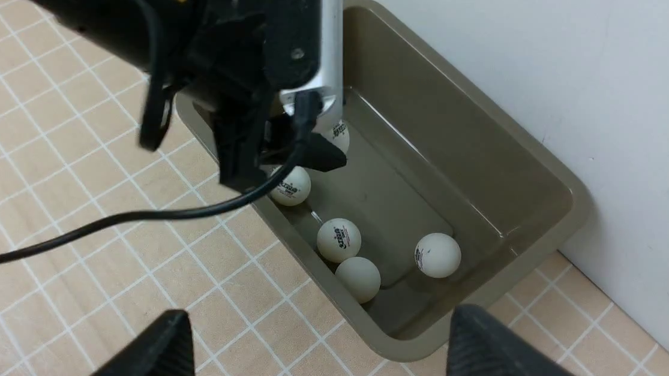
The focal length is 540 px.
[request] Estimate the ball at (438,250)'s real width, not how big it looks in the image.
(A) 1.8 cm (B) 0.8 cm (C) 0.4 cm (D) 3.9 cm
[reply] (D) 3.9 cm
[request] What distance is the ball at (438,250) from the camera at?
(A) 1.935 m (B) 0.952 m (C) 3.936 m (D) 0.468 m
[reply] (D) 0.468 m
